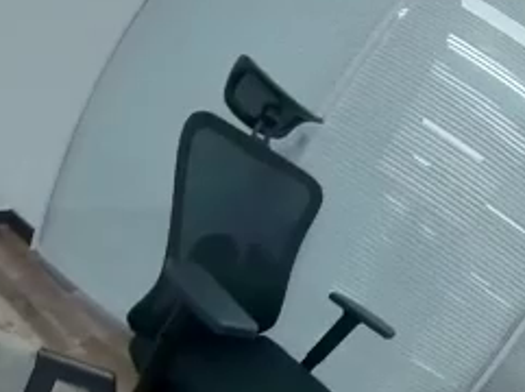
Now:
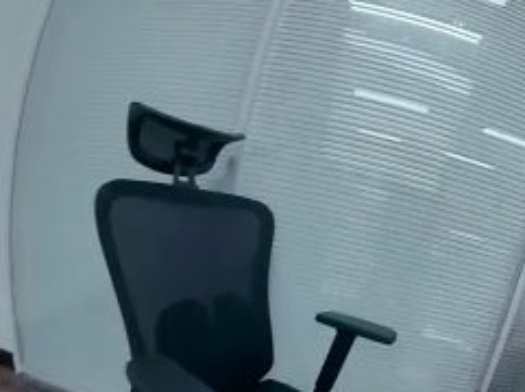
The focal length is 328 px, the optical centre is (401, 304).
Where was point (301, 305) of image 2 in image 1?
[316, 285]
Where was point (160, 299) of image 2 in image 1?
[205, 225]
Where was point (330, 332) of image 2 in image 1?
[336, 311]
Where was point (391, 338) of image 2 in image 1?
[390, 334]
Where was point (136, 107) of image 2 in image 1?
[244, 60]
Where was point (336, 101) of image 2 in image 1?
[406, 121]
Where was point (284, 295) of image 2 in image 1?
[304, 270]
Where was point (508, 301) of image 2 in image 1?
[499, 347]
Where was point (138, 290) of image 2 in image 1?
[189, 211]
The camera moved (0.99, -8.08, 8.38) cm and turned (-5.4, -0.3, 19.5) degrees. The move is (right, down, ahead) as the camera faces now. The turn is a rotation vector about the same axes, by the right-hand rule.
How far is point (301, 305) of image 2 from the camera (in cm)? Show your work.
Match in image 1: (316, 285)
Lens distortion: small
Without the rotation = (316, 285) rotated by (5.4, 0.3, -19.5) degrees = (311, 284)
Parallax in y = 284 - 305 = -21 px
Pixels from centre = 284 - 304 = -20 px
Depth = (focal length × move down - pixels from centre × move ahead) / parallax = (328 × (-8.08) - (-20) × 8.38) / (-21) = (-2650.24 - (-167.6)) / (-21) = -2482.64 / (-21) = 118.2 cm
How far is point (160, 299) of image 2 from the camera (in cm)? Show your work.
Match in image 1: (205, 225)
Lens distortion: too large to triangulate
Depth by eye ≈ 68.4 cm
